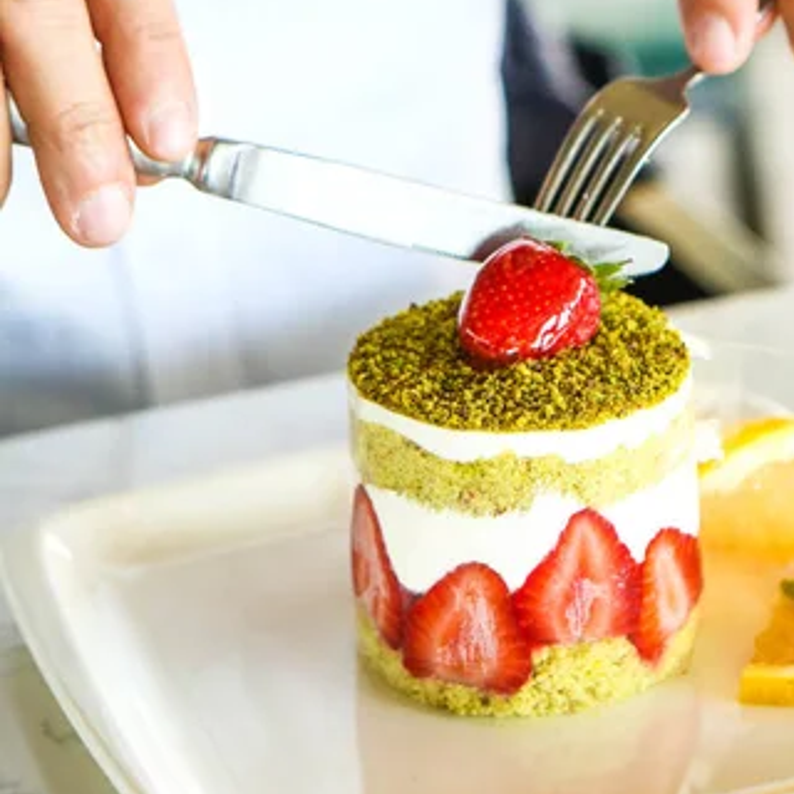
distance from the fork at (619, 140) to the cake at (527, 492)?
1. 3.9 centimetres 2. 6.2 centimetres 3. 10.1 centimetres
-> 3. 10.1 centimetres
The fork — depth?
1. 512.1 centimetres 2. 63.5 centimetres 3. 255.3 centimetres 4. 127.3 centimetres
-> 2. 63.5 centimetres
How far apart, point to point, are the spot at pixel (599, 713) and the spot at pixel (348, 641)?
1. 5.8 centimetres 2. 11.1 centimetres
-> 1. 5.8 centimetres
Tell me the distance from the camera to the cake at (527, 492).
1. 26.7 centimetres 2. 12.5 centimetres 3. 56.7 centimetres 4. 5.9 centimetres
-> 3. 56.7 centimetres
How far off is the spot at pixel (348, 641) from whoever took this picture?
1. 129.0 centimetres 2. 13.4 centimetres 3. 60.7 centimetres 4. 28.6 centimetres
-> 3. 60.7 centimetres
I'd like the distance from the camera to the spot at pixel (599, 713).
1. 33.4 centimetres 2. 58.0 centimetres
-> 2. 58.0 centimetres
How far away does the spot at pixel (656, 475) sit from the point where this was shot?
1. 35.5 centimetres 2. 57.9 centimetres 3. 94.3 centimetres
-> 2. 57.9 centimetres
